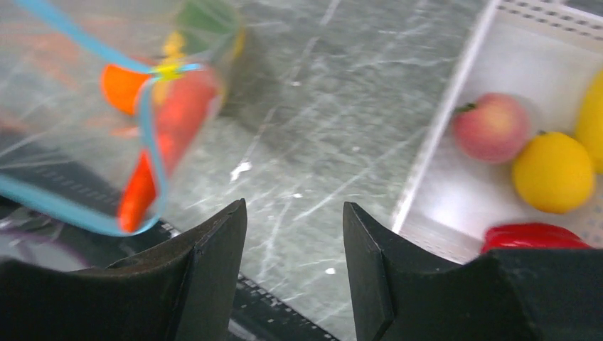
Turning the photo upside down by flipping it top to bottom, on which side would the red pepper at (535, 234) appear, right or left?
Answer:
right
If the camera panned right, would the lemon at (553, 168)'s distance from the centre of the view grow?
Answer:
no
